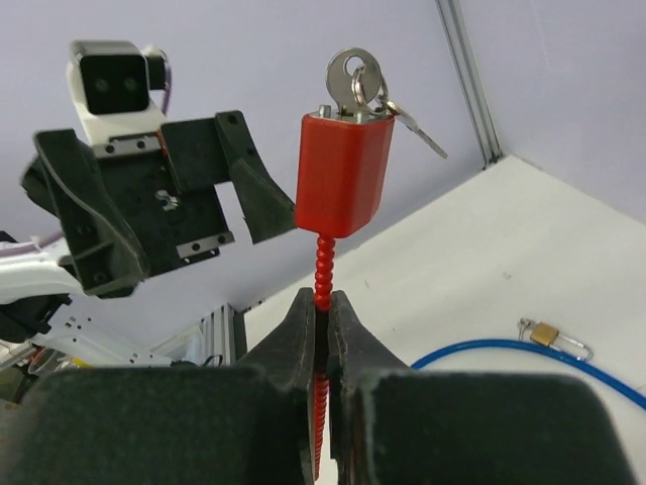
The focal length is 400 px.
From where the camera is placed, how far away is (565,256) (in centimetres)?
62.2

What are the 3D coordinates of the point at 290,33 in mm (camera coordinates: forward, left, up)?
(702, 65, 381)

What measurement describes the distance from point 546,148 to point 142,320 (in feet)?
3.122

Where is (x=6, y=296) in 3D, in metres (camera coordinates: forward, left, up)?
(0.458, 0.375, -0.058)

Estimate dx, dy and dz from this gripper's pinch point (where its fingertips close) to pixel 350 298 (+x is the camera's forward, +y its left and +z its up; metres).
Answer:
(0.637, -0.049, -0.083)

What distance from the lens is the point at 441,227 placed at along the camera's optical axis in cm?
80.6

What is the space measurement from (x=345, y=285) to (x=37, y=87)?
64.7cm

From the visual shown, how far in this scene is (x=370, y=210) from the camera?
0.370ft

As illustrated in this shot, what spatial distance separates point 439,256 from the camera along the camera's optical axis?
753 mm

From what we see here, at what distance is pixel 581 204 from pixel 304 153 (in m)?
0.730

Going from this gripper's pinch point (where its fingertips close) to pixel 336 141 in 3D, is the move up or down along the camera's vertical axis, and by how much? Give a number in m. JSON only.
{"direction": "up", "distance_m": 0.045}

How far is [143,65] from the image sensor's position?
0.890 ft

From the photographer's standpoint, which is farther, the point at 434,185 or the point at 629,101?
the point at 434,185

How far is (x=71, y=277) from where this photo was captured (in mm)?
403

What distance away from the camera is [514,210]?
744 millimetres

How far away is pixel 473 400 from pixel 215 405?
0.021 meters

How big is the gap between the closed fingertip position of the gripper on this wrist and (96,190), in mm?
156

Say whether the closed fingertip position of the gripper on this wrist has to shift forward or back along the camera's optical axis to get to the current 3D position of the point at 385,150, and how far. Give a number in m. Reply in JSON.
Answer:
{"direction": "back", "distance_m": 0.042}

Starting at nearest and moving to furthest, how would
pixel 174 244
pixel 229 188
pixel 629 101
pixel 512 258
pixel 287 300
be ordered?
pixel 174 244 < pixel 629 101 < pixel 512 258 < pixel 229 188 < pixel 287 300

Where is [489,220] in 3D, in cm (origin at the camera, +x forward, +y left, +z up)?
(75.5, -31.1, 5.0)

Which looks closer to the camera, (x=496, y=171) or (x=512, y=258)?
(x=512, y=258)

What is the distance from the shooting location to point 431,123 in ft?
2.810

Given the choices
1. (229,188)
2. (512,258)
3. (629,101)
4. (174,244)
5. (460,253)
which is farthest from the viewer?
(229,188)

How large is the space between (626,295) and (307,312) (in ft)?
1.940

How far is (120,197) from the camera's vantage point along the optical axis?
0.263 metres

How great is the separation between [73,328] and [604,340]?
0.712 meters

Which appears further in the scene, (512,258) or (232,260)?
(232,260)
